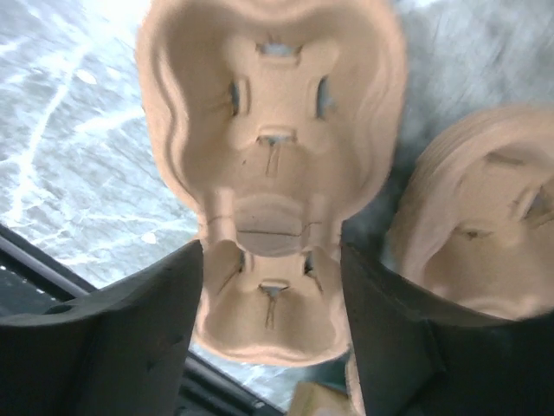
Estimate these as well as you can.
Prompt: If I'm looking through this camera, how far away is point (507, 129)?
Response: around 12.3 cm

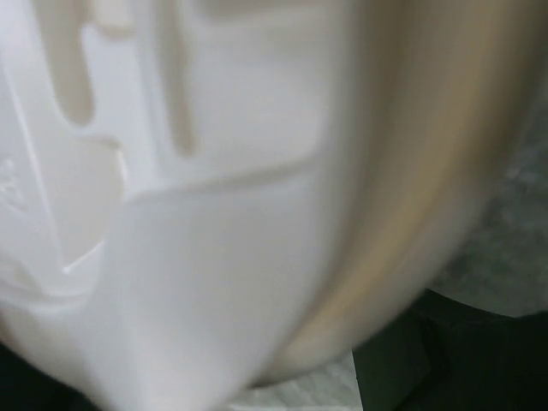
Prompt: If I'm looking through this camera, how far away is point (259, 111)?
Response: around 15.0 cm

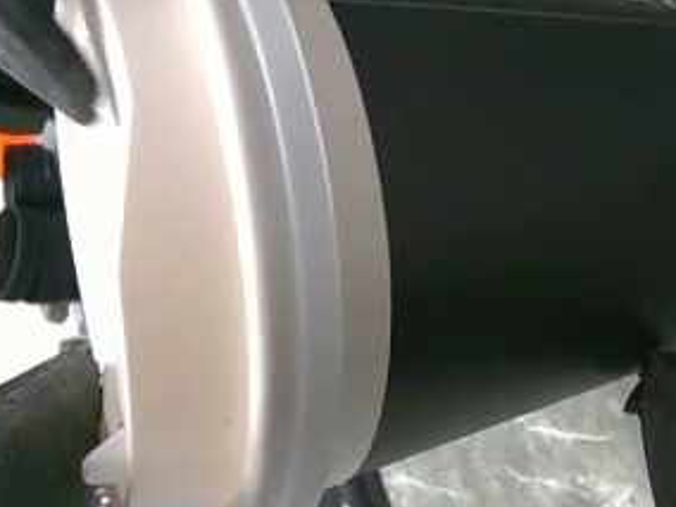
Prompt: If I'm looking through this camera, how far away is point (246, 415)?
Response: around 10.8 cm

